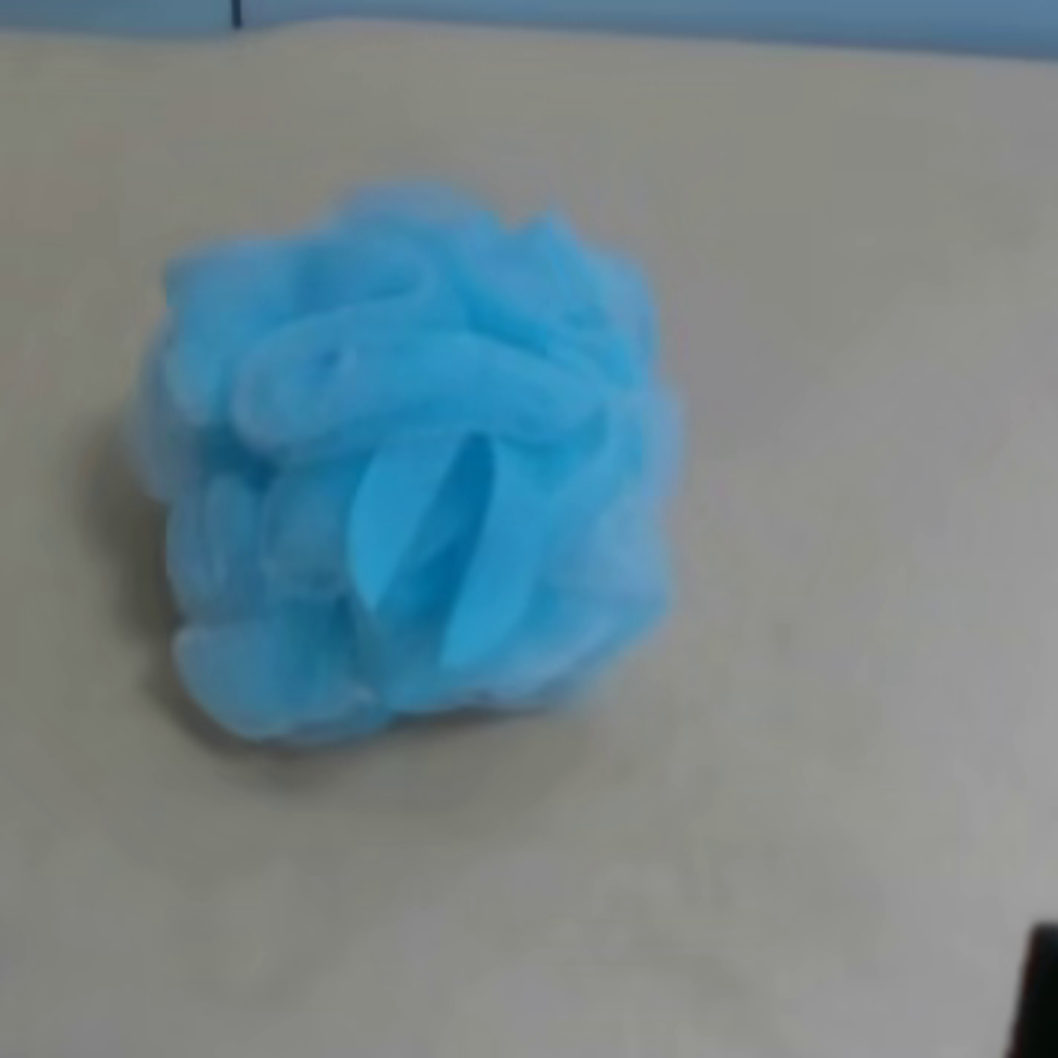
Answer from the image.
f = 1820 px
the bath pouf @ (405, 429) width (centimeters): 13
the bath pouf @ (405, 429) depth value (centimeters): 40
